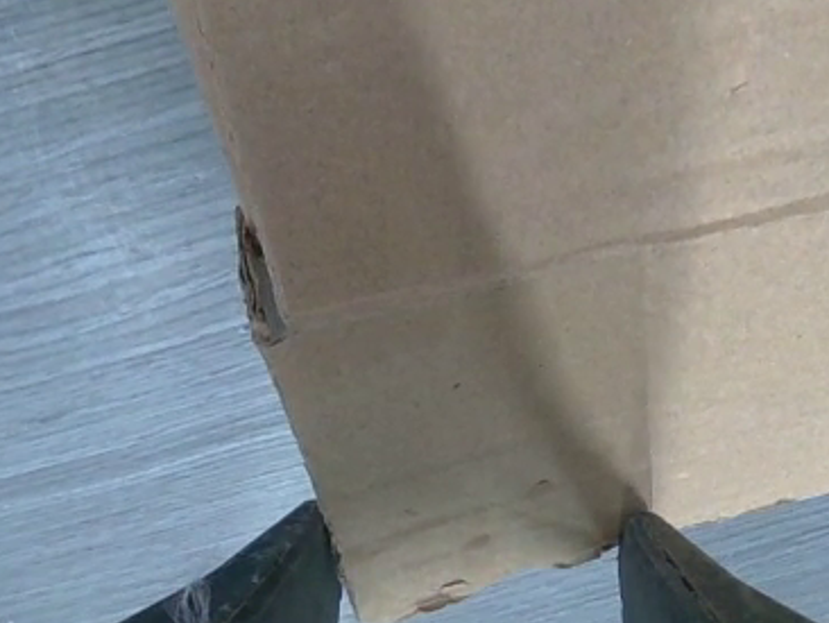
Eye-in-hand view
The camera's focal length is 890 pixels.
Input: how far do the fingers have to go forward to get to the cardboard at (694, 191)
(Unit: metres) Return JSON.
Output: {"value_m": 0.014}
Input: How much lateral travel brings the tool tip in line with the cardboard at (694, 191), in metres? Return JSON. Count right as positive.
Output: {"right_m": 0.030}
